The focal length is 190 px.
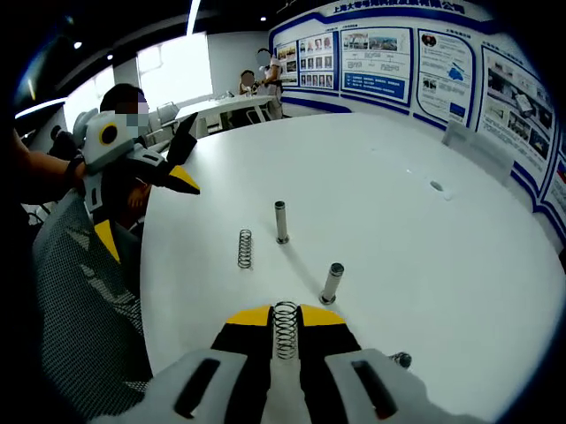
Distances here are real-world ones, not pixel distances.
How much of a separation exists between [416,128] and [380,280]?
7.501 ft

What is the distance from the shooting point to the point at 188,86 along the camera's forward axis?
295.9cm

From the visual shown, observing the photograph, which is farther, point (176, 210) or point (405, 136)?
point (405, 136)

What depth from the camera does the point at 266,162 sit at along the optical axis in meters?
0.416

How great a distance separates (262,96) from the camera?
197.3 centimetres

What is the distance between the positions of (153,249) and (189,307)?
127mm

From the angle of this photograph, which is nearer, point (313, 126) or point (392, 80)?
point (313, 126)

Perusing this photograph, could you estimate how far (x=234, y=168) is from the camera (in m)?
0.406

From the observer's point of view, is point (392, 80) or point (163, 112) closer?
point (392, 80)

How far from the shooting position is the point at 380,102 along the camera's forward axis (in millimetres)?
1839

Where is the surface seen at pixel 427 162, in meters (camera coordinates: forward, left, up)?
(0.435, -0.435, 0.171)

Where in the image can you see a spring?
(285, 328)

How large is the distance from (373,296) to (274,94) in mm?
2594

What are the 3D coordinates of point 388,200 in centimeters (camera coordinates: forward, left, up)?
(29.8, -18.3, 3.3)

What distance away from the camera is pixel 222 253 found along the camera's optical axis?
22.9cm

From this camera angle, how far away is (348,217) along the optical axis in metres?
0.268

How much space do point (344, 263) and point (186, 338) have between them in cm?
19.9

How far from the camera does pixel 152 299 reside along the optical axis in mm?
172
